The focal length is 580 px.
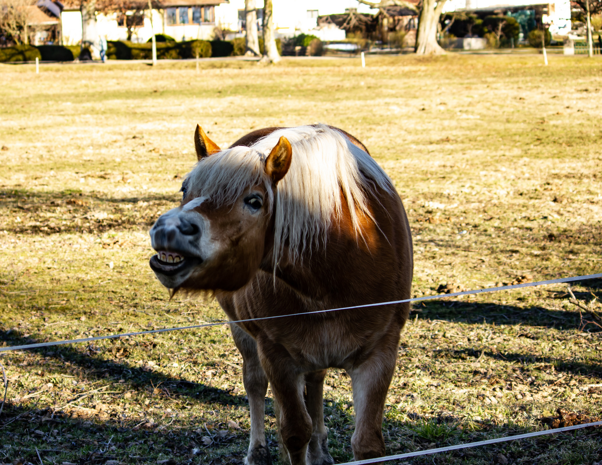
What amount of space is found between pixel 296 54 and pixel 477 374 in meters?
41.2

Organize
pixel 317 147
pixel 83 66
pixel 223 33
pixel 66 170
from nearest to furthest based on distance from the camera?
pixel 317 147
pixel 66 170
pixel 83 66
pixel 223 33

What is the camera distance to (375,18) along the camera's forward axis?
5303 centimetres

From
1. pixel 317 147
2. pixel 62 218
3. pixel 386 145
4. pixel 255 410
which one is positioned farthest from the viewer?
pixel 386 145

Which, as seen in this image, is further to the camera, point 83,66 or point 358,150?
point 83,66

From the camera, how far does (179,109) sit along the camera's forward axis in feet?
58.5

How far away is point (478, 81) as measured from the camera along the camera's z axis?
854 inches

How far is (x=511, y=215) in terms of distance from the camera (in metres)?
7.93

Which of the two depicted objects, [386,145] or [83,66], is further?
[83,66]

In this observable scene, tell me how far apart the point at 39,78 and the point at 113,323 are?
2349cm

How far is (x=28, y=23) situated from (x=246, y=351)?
52.3m

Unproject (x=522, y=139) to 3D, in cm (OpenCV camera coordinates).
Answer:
(499, -209, 1307)

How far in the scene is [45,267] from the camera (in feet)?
21.0

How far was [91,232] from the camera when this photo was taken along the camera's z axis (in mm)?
7504

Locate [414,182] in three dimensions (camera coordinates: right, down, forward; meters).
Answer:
(1.92, -0.84, 9.76)

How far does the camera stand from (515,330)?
4.73m

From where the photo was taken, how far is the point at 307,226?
2523 mm

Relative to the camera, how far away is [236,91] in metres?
20.7

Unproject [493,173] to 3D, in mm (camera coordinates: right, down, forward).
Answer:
(3389, -1036, 10227)

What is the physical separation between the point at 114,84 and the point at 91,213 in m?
16.8

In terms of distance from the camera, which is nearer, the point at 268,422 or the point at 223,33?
the point at 268,422

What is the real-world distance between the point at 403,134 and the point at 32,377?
11.3 metres

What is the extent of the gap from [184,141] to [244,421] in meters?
10.5
